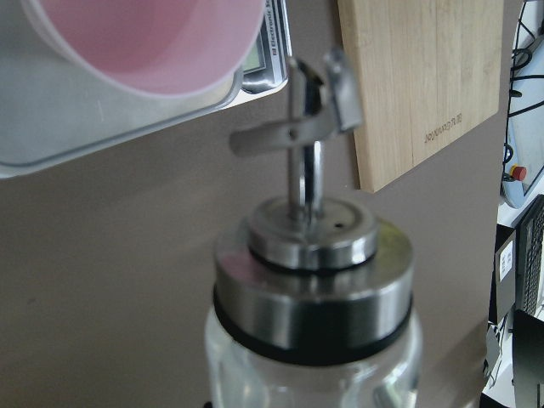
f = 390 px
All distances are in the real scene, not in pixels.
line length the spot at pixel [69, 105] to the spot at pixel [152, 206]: 0.095 m
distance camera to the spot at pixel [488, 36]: 0.430 m
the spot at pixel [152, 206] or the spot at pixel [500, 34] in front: the spot at pixel [152, 206]
